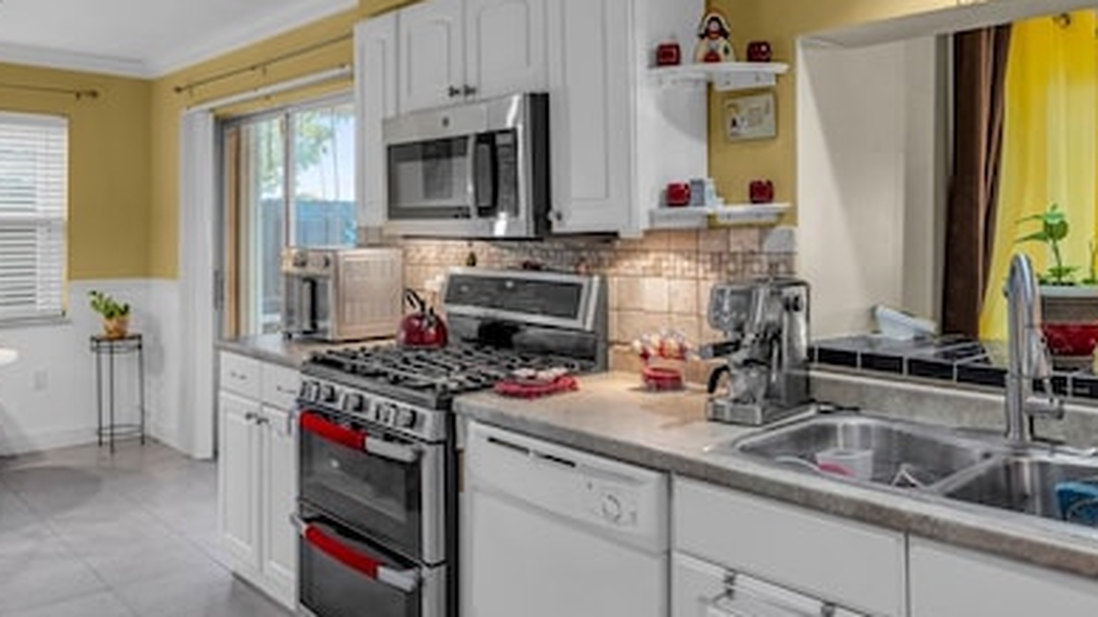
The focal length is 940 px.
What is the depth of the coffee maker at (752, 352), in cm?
231.2
